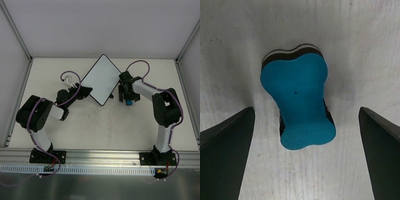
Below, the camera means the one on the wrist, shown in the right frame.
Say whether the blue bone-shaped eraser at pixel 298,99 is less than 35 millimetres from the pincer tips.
Yes.

